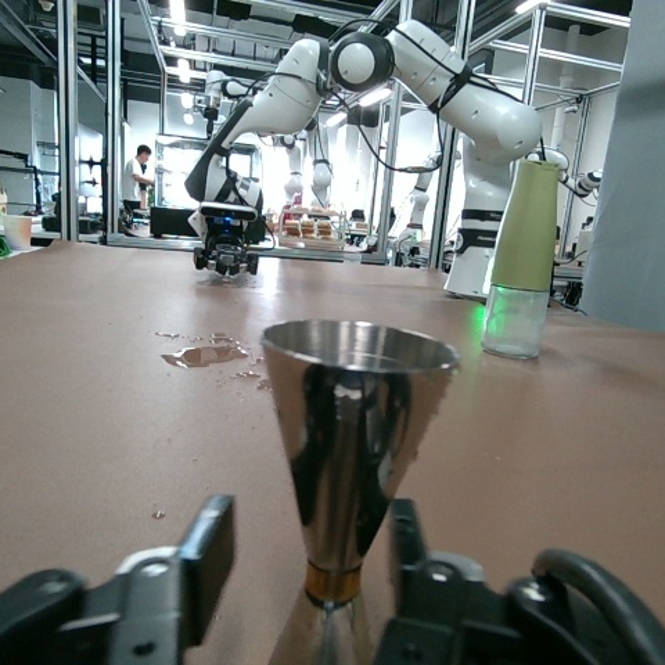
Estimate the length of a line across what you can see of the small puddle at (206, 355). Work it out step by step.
Physical size ~ 8.3 cm
Opposite edges: (165, 360), (245, 352)
Size in pixels = sqrt((245 - 165)**2 + (360 - 352)**2) = 80 px
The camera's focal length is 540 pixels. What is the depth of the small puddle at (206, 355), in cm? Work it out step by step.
Depth = focal length * physical size / size in pixels = 540 * 8.3 / 80 = 56.0 cm
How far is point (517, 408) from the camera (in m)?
0.466
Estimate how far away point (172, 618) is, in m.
0.104
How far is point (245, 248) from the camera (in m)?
1.131
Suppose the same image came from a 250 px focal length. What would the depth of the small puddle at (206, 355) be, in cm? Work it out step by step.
Depth = focal length * physical size / size in pixels = 250 * 8.3 / 80 = 25.9 cm
